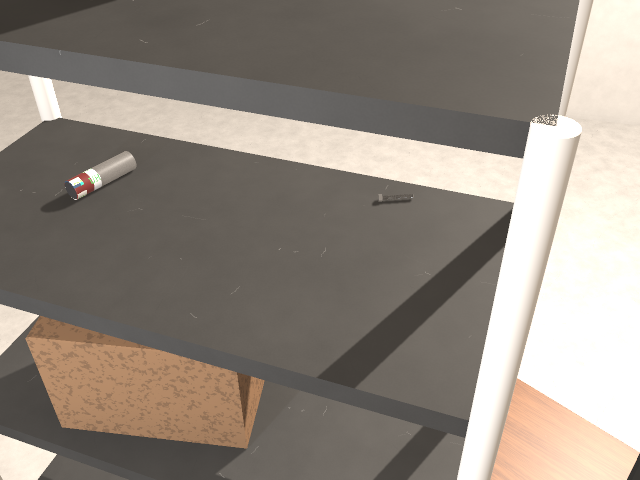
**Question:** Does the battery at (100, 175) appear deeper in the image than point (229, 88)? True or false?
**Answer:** true

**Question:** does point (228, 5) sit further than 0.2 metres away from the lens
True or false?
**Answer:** true

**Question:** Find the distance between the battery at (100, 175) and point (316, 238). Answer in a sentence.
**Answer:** A string stretched from the battery at (100, 175) to point (316, 238) would measure 0.159 metres.

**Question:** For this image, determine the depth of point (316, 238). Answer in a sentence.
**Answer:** Point (316, 238) sits 0.420 metres from the camera.

